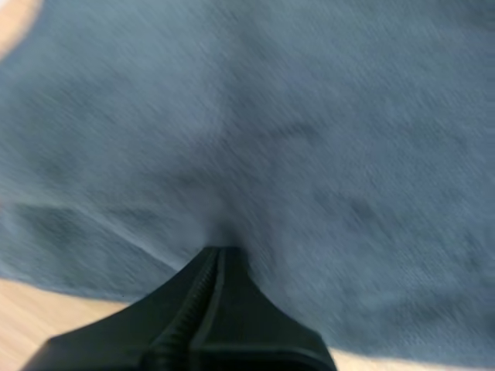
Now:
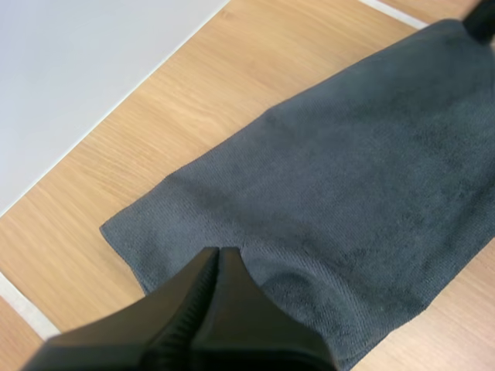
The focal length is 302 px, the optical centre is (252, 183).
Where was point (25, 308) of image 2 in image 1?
out of view
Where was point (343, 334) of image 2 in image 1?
out of view
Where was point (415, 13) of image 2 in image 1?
out of view
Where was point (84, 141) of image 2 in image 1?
out of view
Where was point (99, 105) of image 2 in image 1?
out of view
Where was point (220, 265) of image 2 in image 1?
on the gripper
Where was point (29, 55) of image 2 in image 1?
out of view
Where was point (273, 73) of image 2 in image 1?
out of view
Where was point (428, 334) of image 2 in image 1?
out of view
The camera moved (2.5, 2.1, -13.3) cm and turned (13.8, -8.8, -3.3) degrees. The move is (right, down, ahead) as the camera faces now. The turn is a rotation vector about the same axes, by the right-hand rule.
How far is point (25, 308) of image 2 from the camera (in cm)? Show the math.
Match in image 1: out of view, so can't triangulate
Depth by eye ~ 23.7 cm
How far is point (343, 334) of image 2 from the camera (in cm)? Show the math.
Match in image 1: out of view, so can't triangulate
Depth by eye ~ 21.2 cm
